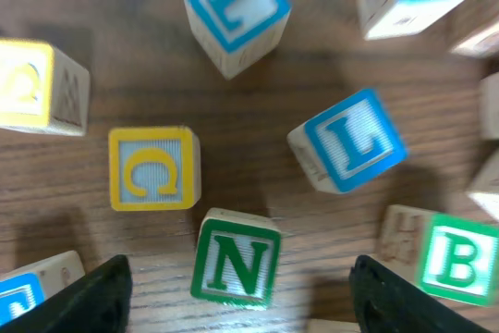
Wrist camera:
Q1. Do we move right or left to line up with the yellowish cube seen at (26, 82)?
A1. left

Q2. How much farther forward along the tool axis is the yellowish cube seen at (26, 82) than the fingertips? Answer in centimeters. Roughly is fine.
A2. 4

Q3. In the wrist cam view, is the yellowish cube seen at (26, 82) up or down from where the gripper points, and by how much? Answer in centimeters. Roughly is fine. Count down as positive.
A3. -5

